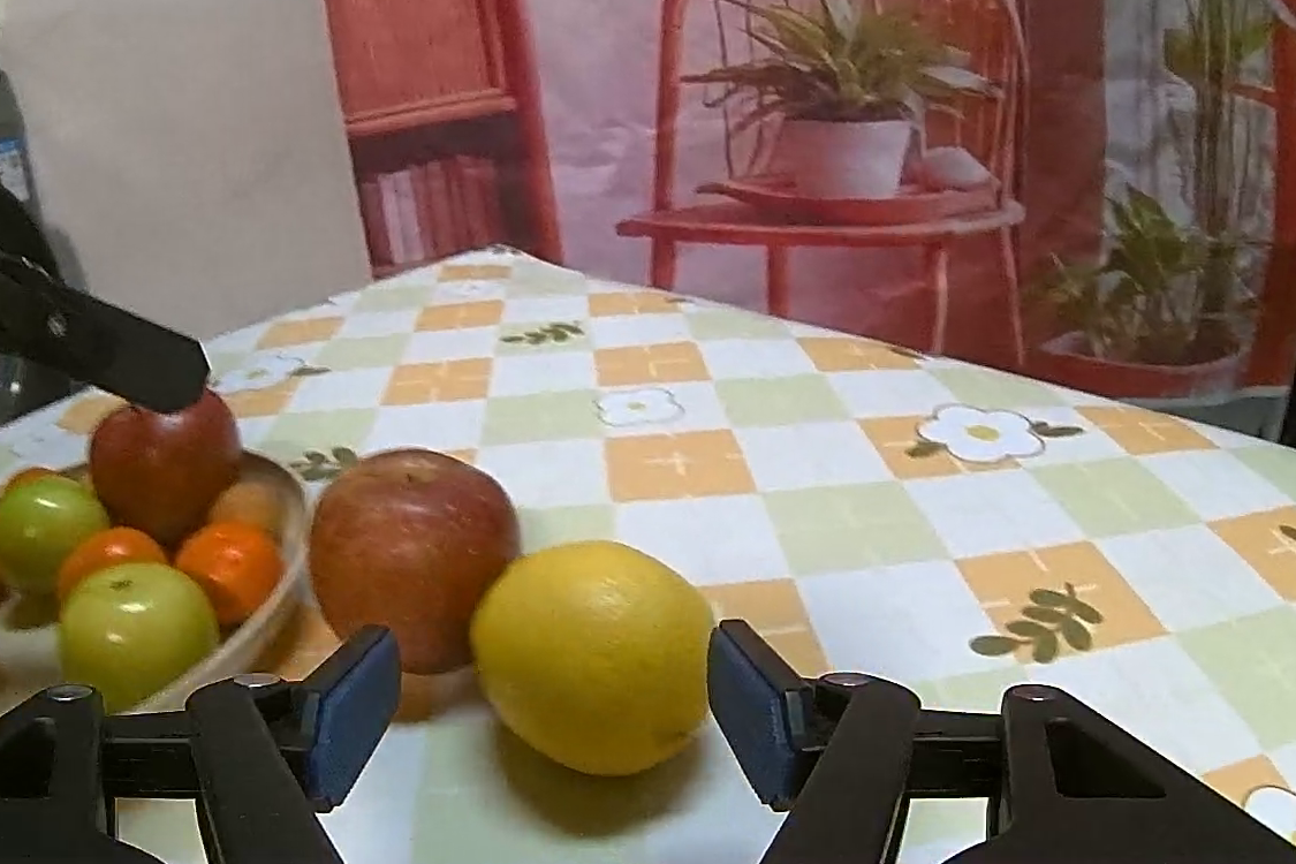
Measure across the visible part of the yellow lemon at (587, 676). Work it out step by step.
Physical size ≈ 5.4 cm
Opposite edges: (583, 772), (595, 541)
Size in pixels = √((595 - 583)² + (772 - 541)²) = 231 px
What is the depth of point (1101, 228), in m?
0.830
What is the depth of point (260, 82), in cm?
110.3
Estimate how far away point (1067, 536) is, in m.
0.257
